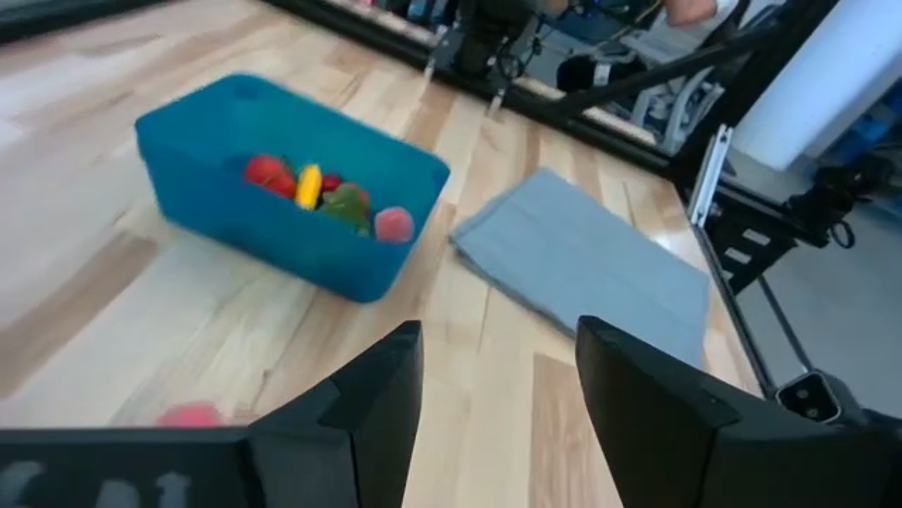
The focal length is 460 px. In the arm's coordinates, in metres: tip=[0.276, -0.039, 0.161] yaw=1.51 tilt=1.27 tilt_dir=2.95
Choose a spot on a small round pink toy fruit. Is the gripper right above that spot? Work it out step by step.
Small round pink toy fruit: pixel (392, 219)
Where the gripper would land: below the image
Error right in the image ≈ -0.012 m
Error up in the image ≈ 0.222 m
Image right, in the arm's axes = (cos(yaw), sin(yaw)) = (cos(1.51), sin(1.51)) = (0.061, 0.998)
Image up, in the arm's axes = (-sin(yaw), cos(yaw)) = (-0.998, 0.061)
Move = error right × image right + error up × image up = -0.012 × (0.061, 0.998) + 0.222 × (-0.998, 0.061) = (-0.222, 0.002) m
Goal = tip + move = (0.276, -0.039) + (-0.222, 0.002) = (0.054, -0.037) m
Distance to move = √((-0.222)² + 0.002²) = 0.222 m
Lined up (within 0.02 m)? 0.222 ≥ 0.02, so no
